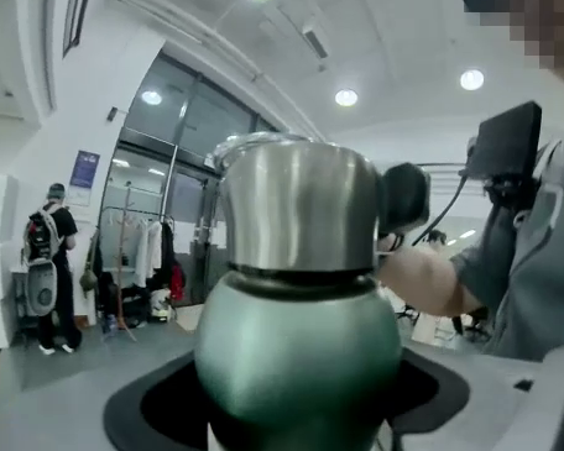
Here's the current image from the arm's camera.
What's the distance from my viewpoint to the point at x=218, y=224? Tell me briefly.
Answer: Approximately 3.69 m.
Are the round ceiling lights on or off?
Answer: They are on
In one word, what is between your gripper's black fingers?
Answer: Cup
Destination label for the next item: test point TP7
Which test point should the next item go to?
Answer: TP7
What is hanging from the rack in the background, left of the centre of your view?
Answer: Clothes
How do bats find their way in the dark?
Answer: Many bats use echolocation, making sounds and listening for the echoes.
